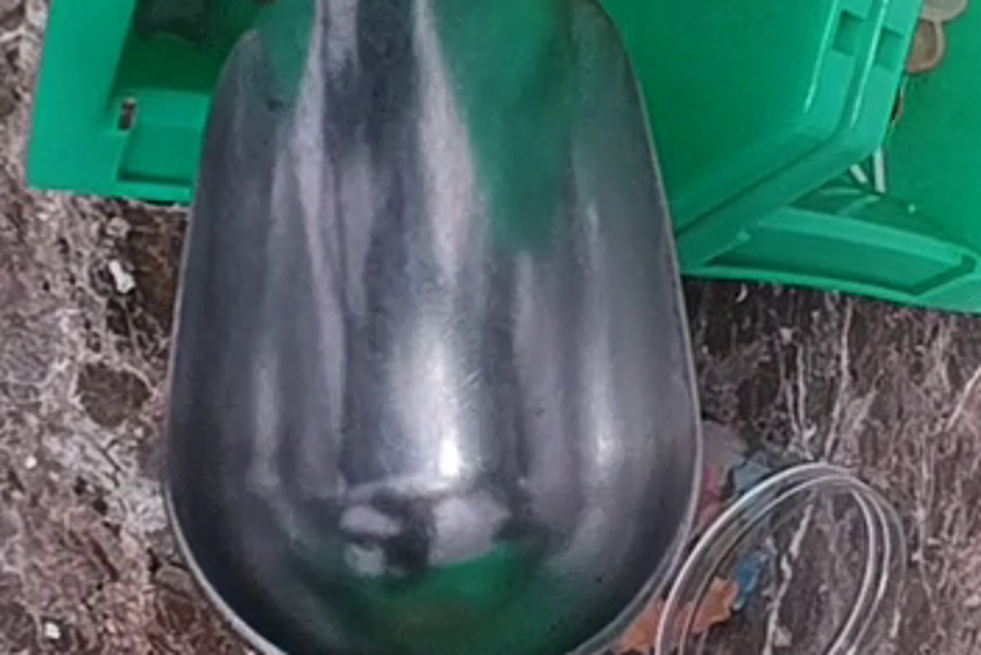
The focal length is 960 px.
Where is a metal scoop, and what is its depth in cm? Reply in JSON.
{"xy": [436, 411], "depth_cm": 8.7}
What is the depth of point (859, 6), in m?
0.14
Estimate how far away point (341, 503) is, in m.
0.09
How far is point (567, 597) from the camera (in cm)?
8.5
